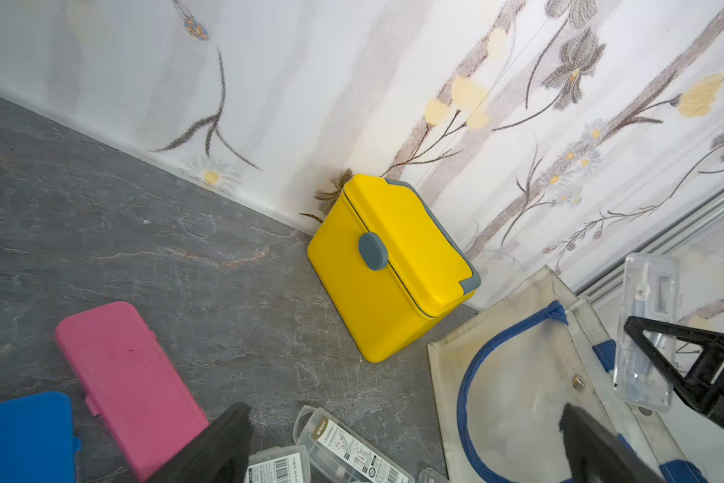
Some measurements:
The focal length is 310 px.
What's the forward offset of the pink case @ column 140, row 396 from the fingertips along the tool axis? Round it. 0.10 metres
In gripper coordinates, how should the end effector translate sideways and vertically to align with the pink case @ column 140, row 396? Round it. 0.21 metres left, then 0.12 metres down
